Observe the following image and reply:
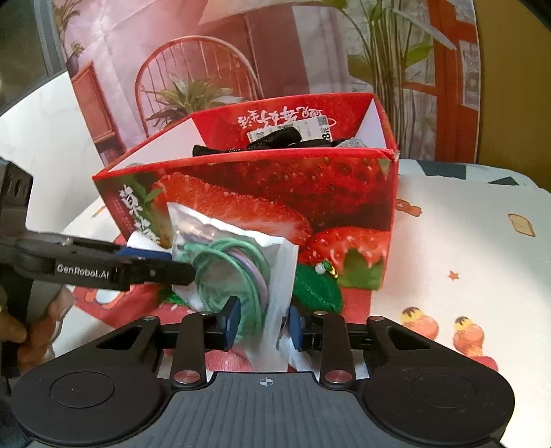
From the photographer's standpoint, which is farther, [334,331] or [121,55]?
[121,55]

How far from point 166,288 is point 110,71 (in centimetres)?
81.5

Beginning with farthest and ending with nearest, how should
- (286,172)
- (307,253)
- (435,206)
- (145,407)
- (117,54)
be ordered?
1. (117,54)
2. (435,206)
3. (307,253)
4. (286,172)
5. (145,407)

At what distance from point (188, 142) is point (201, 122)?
0.046 m

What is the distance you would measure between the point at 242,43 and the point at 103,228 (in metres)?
0.527

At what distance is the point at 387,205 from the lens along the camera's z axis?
160 mm

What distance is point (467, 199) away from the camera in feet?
0.936

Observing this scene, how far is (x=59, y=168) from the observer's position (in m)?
0.916

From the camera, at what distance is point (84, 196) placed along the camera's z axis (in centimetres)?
106.6

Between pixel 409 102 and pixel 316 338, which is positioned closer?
pixel 316 338

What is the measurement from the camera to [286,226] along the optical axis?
0.673 feet

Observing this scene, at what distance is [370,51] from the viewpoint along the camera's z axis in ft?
1.336

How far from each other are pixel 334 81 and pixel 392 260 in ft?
1.514

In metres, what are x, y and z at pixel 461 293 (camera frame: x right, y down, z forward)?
(0.187, 0.051, 0.188)

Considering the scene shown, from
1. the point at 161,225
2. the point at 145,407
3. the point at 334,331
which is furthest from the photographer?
the point at 161,225

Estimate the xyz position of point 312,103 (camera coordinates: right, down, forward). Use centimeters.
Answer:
(7.1, -20.4, 34.1)

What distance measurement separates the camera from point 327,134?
36.8 centimetres

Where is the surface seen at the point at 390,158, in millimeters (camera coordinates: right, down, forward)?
(76, -50, 138)

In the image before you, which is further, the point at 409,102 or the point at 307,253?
the point at 409,102

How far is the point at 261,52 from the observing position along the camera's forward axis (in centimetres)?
49.5

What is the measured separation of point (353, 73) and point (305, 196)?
1.557 feet

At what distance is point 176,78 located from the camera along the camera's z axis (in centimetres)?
59.1

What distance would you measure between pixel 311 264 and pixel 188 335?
16.0 centimetres
